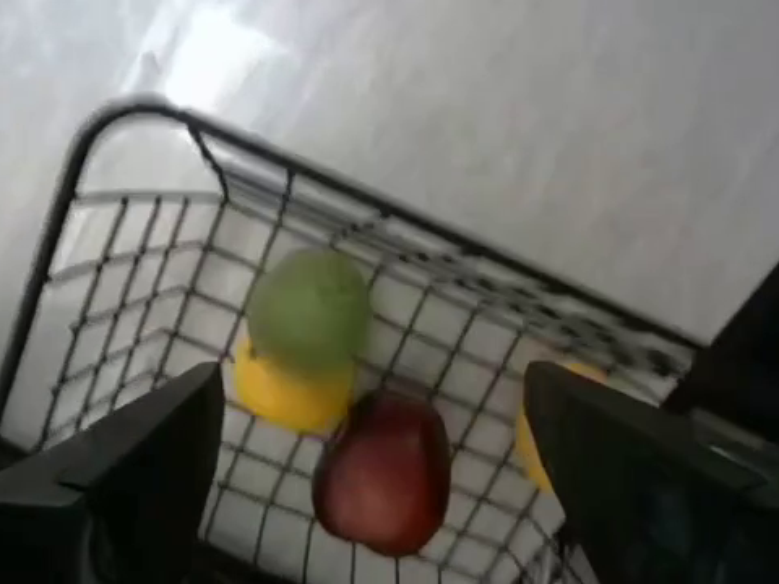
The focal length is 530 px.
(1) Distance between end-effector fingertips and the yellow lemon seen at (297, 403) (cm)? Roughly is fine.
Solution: ~11 centimetres
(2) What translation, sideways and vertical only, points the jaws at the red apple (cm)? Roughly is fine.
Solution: 1 centimetre right, 9 centimetres down
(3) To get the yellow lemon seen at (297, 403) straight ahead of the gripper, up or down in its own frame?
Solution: down
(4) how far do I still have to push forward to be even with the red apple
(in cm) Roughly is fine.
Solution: ~9 centimetres
